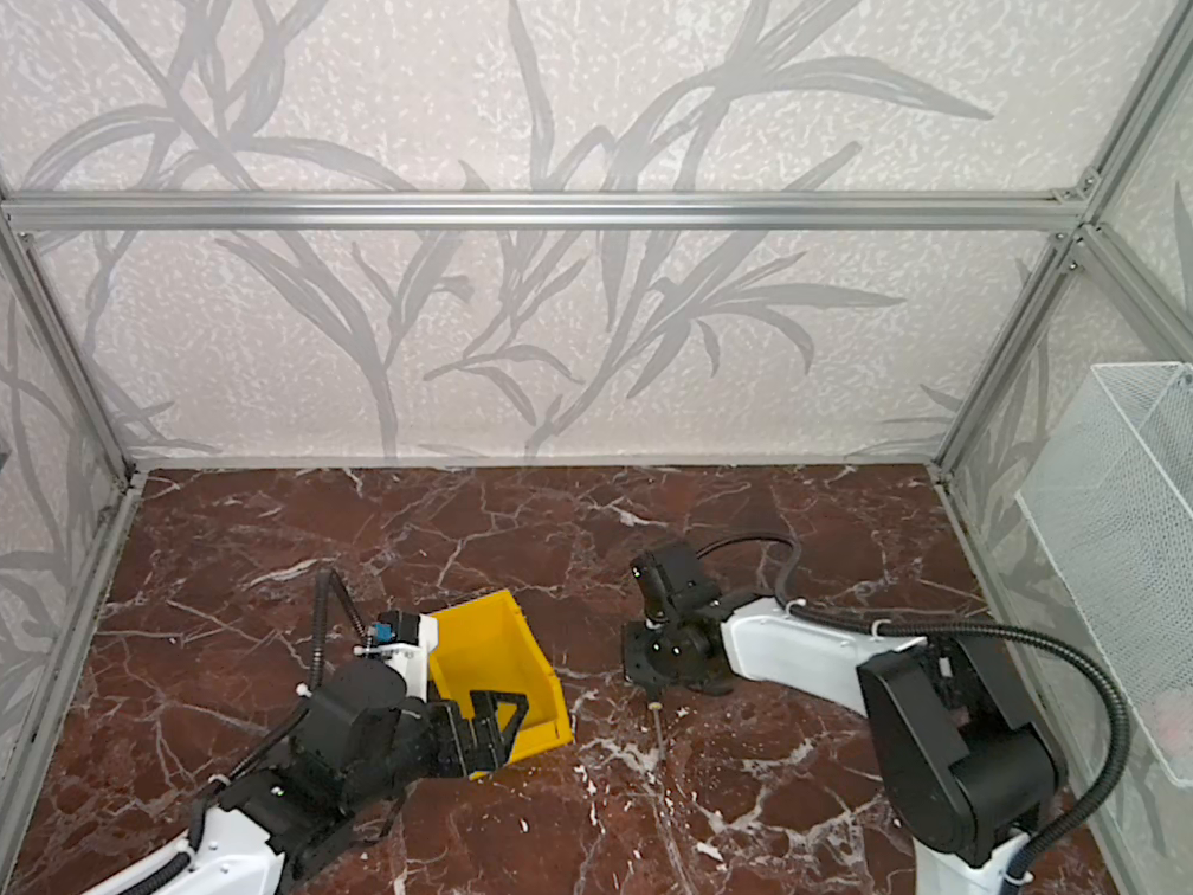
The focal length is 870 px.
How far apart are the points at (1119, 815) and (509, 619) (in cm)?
70.0
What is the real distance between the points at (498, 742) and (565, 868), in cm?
23.0
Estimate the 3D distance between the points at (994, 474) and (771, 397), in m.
0.32
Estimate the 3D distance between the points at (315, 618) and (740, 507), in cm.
73.1
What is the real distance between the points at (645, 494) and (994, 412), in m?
0.47
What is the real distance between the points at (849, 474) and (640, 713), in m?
0.50
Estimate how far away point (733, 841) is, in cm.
89.5
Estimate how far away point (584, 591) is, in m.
1.10
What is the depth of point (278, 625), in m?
1.06
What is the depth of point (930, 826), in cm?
54.4
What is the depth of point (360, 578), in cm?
111.2
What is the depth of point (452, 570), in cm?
112.2
